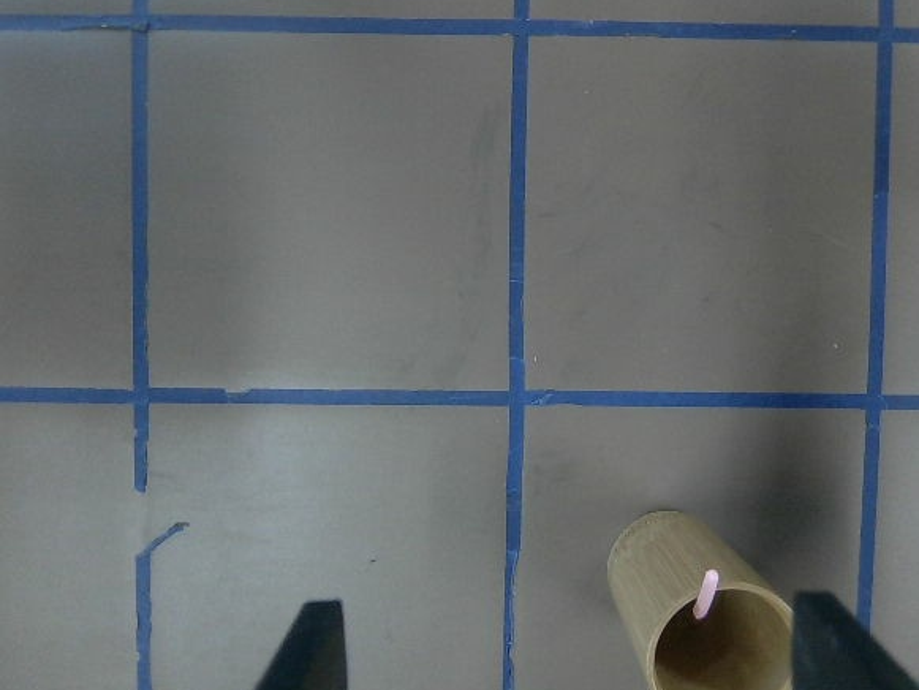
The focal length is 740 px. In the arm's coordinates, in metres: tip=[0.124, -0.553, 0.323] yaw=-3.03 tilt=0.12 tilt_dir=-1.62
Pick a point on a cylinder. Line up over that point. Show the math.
Cylinder: at (718, 670)
Going straight down, the gripper lands at: (520, 438)
Offset right in the image ≈ 0.112 m
Offset up in the image ≈ -0.131 m
Image right, in the arm's axes = (cos(yaw), sin(yaw)) = (cos(-3.03), sin(-3.03)) = (-0.994, -0.111)
Image up, in the arm's axes = (-sin(yaw), cos(yaw)) = (0.111, -0.994)
Move = offset right × image right + offset up × image up = 0.112 × (-0.994, -0.111) + (-0.131) × (0.111, -0.994) = (-0.126, 0.118) m
Target = tip + move = (0.124, -0.553) + (-0.126, 0.118) = (-0.002, -0.435) m
Length of the move = √((-0.126)² + 0.118²) = 0.173 m
Lined up to begin with (within 0.02 m)? 0.173 ≥ 0.02, so no
